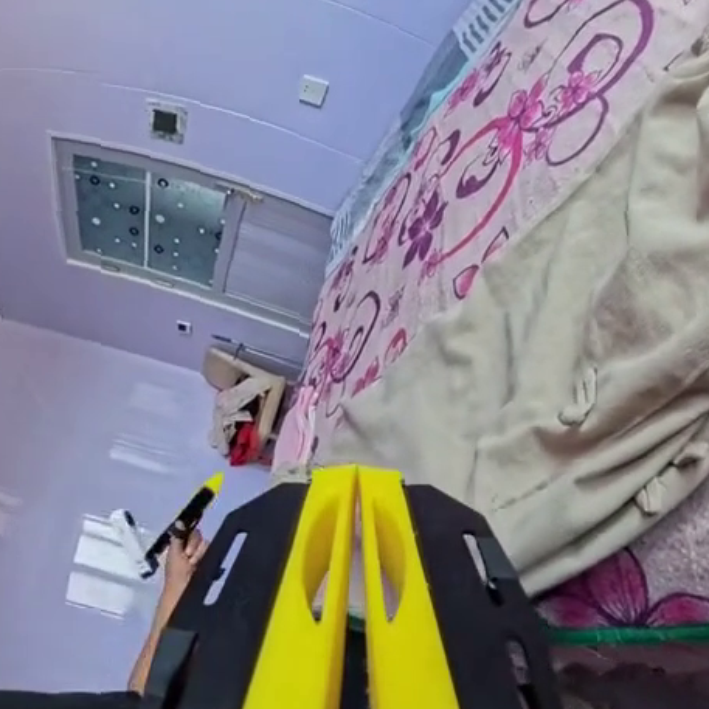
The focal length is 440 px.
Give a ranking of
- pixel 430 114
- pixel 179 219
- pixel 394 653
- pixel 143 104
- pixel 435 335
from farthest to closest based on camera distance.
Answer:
pixel 179 219 > pixel 143 104 > pixel 430 114 > pixel 435 335 > pixel 394 653

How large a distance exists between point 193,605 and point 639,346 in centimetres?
19.5

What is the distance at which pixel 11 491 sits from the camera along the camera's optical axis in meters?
1.99

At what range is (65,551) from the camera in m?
1.94

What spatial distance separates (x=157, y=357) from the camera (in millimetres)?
2731

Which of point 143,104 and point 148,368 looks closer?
point 143,104

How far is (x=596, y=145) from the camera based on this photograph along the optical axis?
1.056 ft

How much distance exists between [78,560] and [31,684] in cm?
76.1

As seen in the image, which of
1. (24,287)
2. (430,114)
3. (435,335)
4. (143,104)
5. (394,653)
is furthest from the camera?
(24,287)

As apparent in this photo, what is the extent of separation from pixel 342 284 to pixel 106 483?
6.589ft

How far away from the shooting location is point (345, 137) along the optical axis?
4.863 feet

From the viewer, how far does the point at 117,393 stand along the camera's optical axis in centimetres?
256.4

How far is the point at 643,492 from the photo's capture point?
0.530 ft

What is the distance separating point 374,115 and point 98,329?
212.3 centimetres

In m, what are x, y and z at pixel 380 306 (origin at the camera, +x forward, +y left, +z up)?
(0.748, -0.044, 0.082)

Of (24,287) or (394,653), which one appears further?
(24,287)

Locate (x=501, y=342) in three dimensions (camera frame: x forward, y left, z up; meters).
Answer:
(0.343, -0.117, 0.013)

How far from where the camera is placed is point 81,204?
1813 mm

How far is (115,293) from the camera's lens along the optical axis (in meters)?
2.27

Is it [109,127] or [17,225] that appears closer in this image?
[109,127]

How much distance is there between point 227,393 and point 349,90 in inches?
69.42

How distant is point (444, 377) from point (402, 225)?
17.31 inches

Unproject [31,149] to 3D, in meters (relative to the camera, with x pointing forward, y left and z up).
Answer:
(1.547, 1.358, 0.984)
